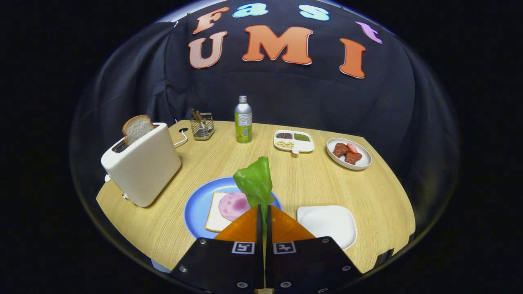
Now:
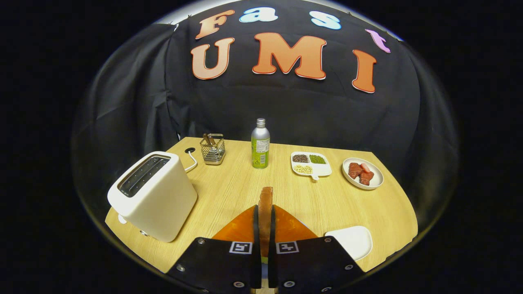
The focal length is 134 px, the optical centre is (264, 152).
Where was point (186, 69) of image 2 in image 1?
[183, 60]
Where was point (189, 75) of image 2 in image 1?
[186, 65]
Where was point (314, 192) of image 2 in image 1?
[293, 165]
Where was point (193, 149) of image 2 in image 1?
[186, 129]
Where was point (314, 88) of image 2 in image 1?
[301, 73]
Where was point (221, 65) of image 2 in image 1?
[215, 55]
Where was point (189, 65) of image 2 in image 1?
[187, 57]
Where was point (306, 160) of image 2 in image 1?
[290, 137]
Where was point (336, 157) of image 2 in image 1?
[323, 137]
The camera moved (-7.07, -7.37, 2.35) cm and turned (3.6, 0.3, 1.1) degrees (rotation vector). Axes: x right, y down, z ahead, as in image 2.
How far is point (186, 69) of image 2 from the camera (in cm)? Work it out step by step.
Same point in image 1: (183, 60)
Lens distortion: too large to triangulate
Depth ≈ 62.4 cm
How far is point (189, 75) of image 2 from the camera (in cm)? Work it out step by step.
Same point in image 1: (186, 65)
Lens distortion: too large to triangulate
Depth ≈ 65.7 cm
